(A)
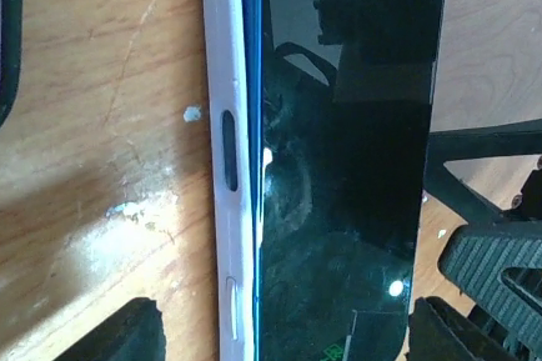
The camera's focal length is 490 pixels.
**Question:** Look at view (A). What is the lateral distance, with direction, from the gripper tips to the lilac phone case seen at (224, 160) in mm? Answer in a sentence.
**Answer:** The sideways correction needed to align the end effector with the lilac phone case seen at (224, 160) is 15 mm left.

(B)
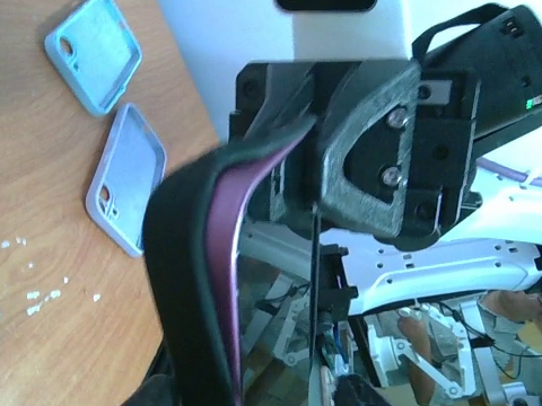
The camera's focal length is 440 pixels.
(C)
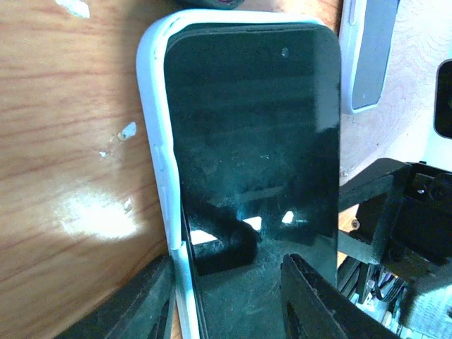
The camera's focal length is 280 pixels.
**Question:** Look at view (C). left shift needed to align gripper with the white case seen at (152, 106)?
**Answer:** yes

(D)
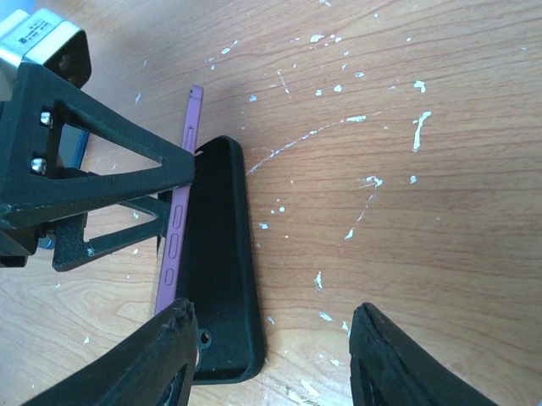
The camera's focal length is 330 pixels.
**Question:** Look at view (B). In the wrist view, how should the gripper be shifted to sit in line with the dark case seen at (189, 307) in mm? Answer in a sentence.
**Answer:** To face the dark case seen at (189, 307) head-on, the hand should translate 11 mm left and 33 mm up.

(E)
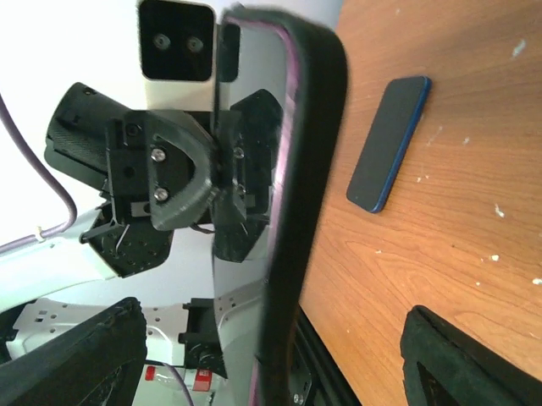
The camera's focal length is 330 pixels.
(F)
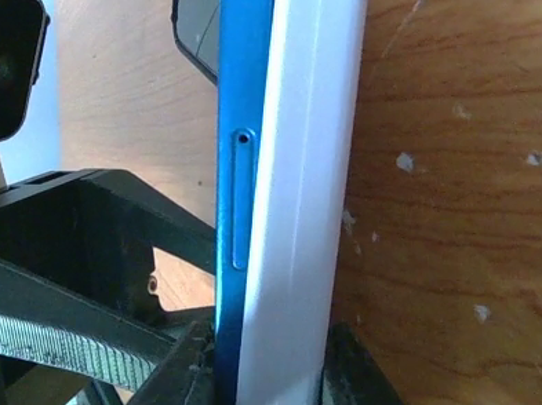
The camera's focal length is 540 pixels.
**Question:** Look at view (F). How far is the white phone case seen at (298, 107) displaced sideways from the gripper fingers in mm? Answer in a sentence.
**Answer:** Seen from the wrist camera, the white phone case seen at (298, 107) is offset from the fingertips by 3 mm right.

